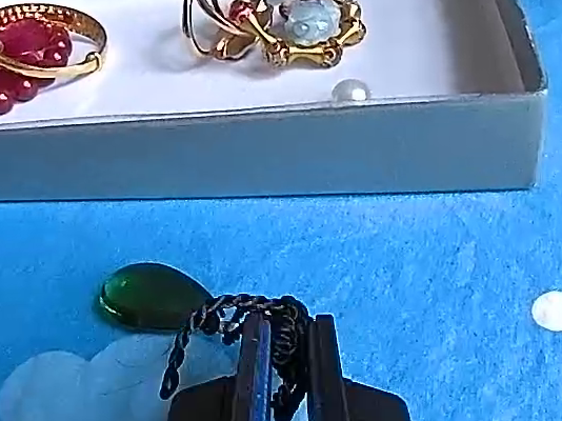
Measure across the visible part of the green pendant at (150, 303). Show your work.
Physical span ≈ 1.9 cm
Endpoints: (137, 330), (169, 267)
Apparent span = √((169 − 137)² + (330 − 267)²) = 71 px
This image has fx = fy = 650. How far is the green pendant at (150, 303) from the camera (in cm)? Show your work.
Distance = focal length × physical span / apparent span = 650 × 1.9 / 71 = 17.4 cm
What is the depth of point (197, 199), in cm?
19.8
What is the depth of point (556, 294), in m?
0.15
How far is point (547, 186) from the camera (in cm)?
17.9
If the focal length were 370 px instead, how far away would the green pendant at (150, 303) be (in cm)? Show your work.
Distance = focal length × physical span / apparent span = 370 × 1.9 / 71 = 9.9 cm
